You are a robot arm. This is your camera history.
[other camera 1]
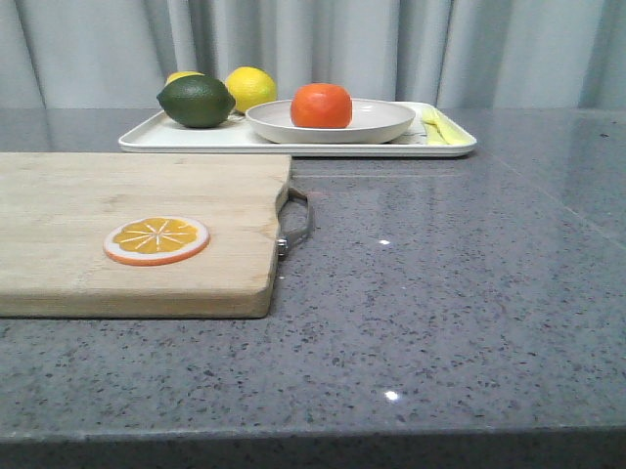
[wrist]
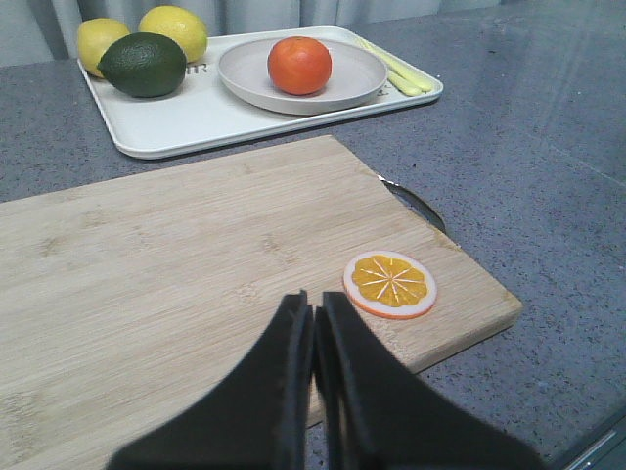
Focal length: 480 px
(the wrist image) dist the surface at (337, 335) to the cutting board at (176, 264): 23 cm
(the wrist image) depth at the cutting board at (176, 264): 31 cm
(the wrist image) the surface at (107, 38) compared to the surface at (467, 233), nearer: the surface at (467, 233)
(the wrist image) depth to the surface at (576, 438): 25 cm
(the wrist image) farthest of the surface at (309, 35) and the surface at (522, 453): the surface at (309, 35)
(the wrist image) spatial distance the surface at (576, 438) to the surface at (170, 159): 36 cm
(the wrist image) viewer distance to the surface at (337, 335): 10 cm
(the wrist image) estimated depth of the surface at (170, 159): 44 cm
